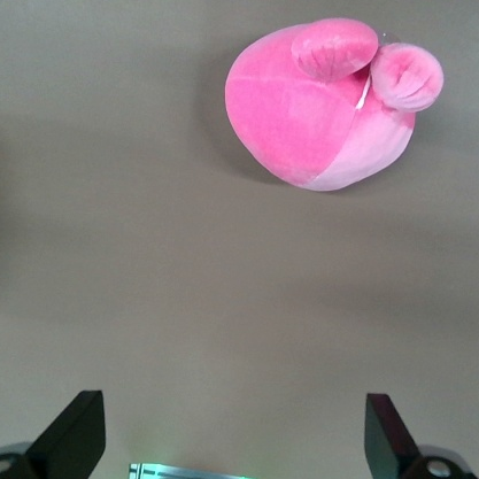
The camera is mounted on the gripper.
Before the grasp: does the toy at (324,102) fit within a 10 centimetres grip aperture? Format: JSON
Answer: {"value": false}
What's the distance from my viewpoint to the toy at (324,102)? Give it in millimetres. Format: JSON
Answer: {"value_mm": 358}
